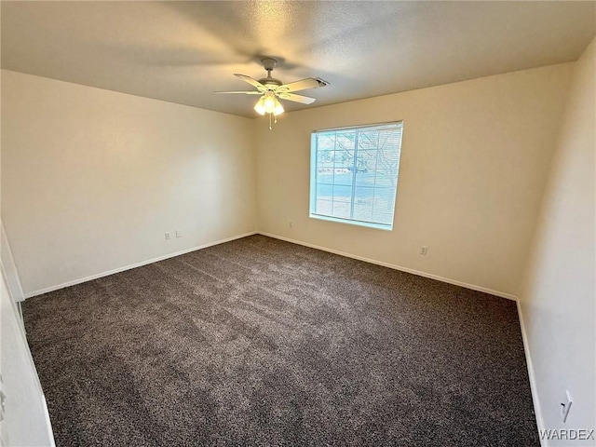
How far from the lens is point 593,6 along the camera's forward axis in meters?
1.34

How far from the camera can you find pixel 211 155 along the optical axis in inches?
162

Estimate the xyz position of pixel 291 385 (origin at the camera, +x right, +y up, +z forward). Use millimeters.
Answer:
(-47, -1084, 1640)

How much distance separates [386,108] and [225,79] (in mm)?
1972

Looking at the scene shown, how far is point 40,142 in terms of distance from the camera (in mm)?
2564

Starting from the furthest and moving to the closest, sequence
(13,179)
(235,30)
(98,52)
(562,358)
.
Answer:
(13,179) > (98,52) > (235,30) > (562,358)

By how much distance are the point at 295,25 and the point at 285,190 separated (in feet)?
9.83

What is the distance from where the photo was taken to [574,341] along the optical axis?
1188 millimetres

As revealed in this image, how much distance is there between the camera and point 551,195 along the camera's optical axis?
2061mm

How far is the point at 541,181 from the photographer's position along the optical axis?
2.33 m

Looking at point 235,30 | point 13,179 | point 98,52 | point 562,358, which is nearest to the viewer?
point 562,358

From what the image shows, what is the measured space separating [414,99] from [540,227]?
185 cm

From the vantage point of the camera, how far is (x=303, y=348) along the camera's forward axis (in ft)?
6.46

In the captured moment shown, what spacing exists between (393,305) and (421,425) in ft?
4.07

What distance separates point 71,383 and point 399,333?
247 cm

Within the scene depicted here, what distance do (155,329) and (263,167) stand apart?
3.29m

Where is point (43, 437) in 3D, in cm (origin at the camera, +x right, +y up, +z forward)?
(-118, -99, 113)

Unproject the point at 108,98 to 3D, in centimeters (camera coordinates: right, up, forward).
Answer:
(-227, 150, 292)

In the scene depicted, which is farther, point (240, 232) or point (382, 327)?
point (240, 232)

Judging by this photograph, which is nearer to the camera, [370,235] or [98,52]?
[98,52]

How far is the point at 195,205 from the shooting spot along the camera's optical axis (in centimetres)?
406

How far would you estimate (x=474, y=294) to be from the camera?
9.04 ft

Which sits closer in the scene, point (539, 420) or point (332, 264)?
point (539, 420)
